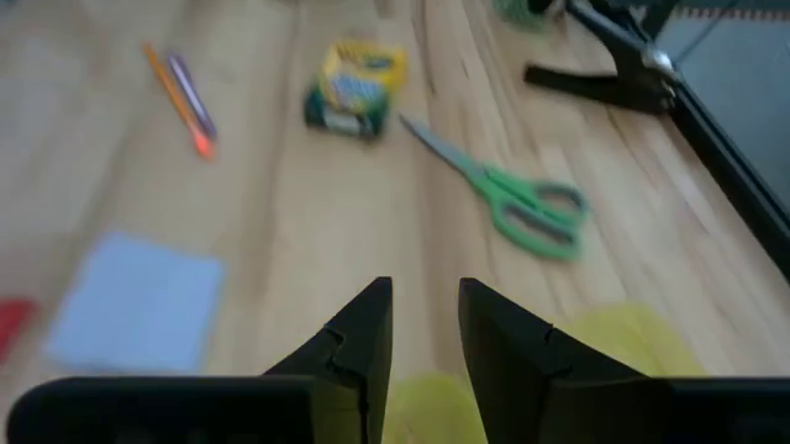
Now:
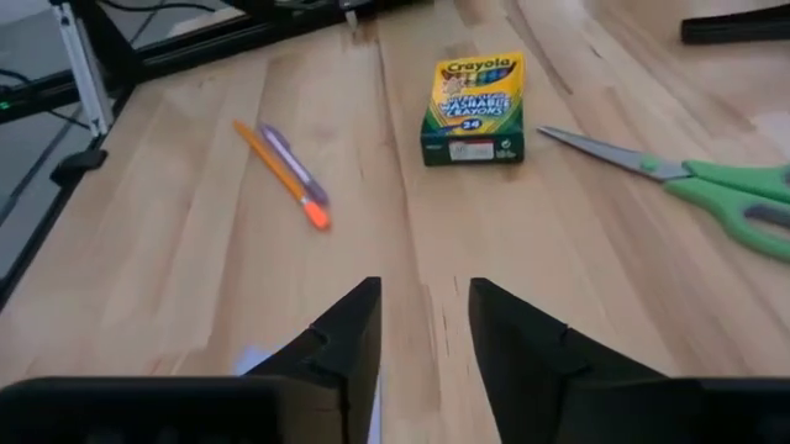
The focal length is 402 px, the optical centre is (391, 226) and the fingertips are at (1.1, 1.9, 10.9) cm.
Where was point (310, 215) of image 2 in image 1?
[198, 145]
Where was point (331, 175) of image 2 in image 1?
[223, 112]
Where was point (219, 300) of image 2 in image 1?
[94, 197]
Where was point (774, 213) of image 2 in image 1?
[520, 211]
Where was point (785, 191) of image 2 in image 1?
[535, 200]
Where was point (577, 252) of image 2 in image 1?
[395, 213]
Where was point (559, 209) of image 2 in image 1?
[394, 181]
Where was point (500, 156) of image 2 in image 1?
[363, 132]
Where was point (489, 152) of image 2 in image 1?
[355, 127]
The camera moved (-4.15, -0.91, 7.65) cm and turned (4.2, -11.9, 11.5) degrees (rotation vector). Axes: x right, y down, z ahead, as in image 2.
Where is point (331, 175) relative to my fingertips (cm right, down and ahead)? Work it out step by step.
Same point in image 1: (223, 112)
Lens distortion: small
With the camera's turn undone = (223, 112) rotated by (-4.2, 11.9, -11.5) degrees = (301, 174)
Shift in x = 301 - 331 = -30 px
Pixels from centre = 301 - 391 = -90 px
Depth = (focal length * move right - pixels from centre * move ahead) / shift = (402 * (-4.15) - (-90) * 7.65) / (-30) = (-1668.3 - (-688.5)) / (-30) = -979.8 / (-30) = 32.7 cm
Right of the camera = (x - centre x) * depth / focal length = (331 - 391) * 32.7 / 402 = -4.9 cm
Down from the camera = (y - centre y) * depth / focal length = (175 - 226) * 32.7 / 402 = -4.1 cm
From the fingertips = (right, down, depth) - fingertips = (-4.9, -4.1, 32.7) - (1.1, 1.9, 10.9) = (-6.0, -6.0, 21.8) cm
Would the fingertips close on that exact spot? no
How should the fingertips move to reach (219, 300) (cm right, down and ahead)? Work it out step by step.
Same point in image 1: (94, 197)
Lens distortion: small
With the camera's turn undone = (94, 197) rotated by (-4.2, 11.9, -11.5) degrees = (209, 273)
Shift in y = 273 - 300 = -27 px
Pixels from centre = 273 - 226 = 47 px
Depth = (focal length * move down - pixels from centre * move ahead) / shift = (402 * (-0.91) - 47 * 7.65) / (-27) = (-365.82 - 359.55) / (-27) = -725.37 / (-27) = 26.9 cm
Right of the camera ~ -11.7 cm
Down from the camera ~ 5.0 cm
From the fingertips = (right, down, depth) - fingertips = (-11.7, 5.0, 26.9) - (1.1, 1.9, 10.9) = (-12.8, 3.1, 16.0) cm
Would the fingertips close on that exact spot? no
